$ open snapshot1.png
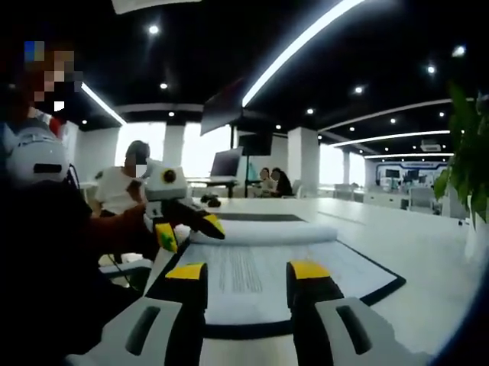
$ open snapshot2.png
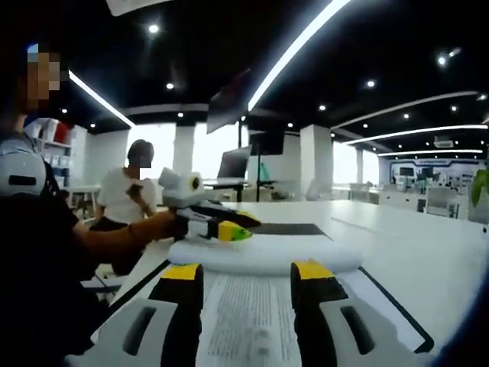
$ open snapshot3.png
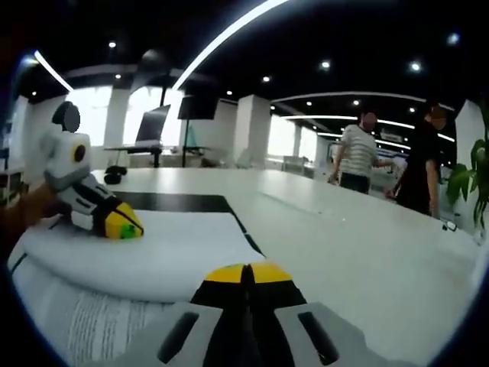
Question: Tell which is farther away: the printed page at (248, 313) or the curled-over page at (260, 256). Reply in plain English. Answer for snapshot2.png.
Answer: Of the printed page at (248, 313) and the curled-over page at (260, 256), the one with the larger depth is the curled-over page.

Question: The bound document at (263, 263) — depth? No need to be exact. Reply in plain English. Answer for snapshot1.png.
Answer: Relative to the camera, the bound document at (263, 263) sits at a depth of 22 cm.

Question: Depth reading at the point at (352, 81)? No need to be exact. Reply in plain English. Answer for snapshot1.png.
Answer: The camera sees the point at (352, 81) at a depth of 211 cm.

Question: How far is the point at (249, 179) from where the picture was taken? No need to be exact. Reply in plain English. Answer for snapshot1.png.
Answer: The range from the camera to the point at (249, 179) is 224 cm.

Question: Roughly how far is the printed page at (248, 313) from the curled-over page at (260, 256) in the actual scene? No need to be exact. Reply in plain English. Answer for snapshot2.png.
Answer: distance from the printed page at (248, 313) to the curled-over page at (260, 256) is roughly 9 cm

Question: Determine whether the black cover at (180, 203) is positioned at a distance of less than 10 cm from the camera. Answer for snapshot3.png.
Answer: no

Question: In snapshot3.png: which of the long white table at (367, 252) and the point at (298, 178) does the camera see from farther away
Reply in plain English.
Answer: Of the long white table at (367, 252) and the point at (298, 178), the camera is farther from the point at (298, 178).

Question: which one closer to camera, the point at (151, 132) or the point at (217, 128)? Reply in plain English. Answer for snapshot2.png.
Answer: Between the point at (217, 128) and the point at (151, 132), the nearer to the camera turns out to be the point at (217, 128).

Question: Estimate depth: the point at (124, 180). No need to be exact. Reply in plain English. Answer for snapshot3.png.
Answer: The point at (124, 180) lies at roughly 42 cm from the camera.

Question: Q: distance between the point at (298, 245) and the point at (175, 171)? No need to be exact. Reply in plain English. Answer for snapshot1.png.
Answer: As the crow flies, the point at (298, 245) to the point at (175, 171) is 26 cm.

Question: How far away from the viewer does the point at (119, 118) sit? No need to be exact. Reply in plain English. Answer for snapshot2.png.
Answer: The depth of the point at (119, 118) is 338 cm.

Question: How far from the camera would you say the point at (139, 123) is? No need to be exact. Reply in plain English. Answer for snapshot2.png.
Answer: In camera coordinates, the point at (139, 123) has a depth of 396 cm.

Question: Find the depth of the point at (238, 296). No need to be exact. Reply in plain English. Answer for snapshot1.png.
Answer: The point at (238, 296) sits 14 cm from the camera.

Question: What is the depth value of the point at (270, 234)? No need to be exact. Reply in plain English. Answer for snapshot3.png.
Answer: The camera sees the point at (270, 234) at a depth of 23 cm.

